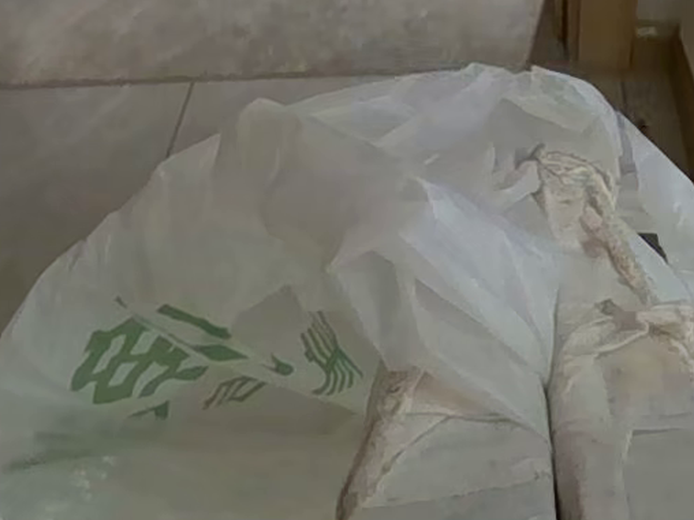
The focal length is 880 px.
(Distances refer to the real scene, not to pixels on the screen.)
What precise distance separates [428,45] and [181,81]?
364 mm

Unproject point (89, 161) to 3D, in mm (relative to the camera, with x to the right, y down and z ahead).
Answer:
(-343, -133, 1232)

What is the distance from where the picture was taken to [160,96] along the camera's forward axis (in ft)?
4.251

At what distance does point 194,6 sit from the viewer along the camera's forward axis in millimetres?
1430

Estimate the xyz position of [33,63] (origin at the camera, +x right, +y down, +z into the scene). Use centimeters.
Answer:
(-47.2, -30.0, 139.2)

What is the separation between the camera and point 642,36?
3.765 feet

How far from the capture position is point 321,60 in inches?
51.12

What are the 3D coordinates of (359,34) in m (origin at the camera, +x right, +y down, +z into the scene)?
(0.021, -0.338, 1.324)

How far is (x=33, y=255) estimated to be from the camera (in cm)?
113.5

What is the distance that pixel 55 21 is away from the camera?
1455 mm

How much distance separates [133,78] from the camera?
4.371ft

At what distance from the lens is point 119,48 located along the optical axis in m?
1.387

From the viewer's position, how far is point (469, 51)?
1264 millimetres
